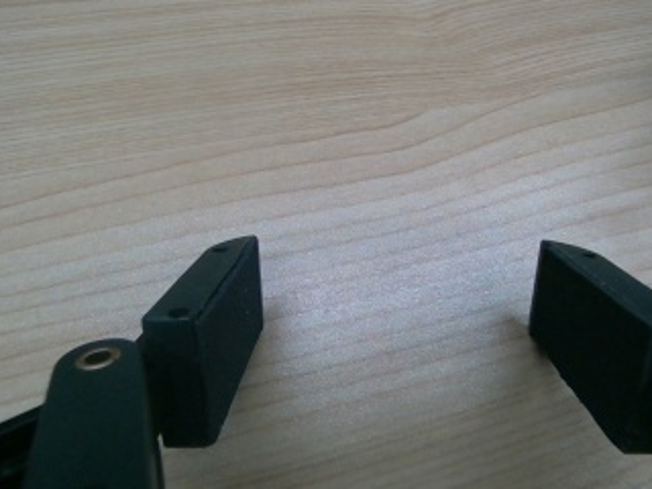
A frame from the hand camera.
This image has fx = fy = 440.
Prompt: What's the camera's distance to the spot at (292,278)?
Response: ~115 mm

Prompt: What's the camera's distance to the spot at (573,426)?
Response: ~94 mm

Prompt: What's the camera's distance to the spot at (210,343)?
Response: ~69 mm

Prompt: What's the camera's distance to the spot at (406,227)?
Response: ~121 mm

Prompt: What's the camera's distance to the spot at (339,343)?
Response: ~106 mm

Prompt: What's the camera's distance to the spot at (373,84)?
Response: ~148 mm

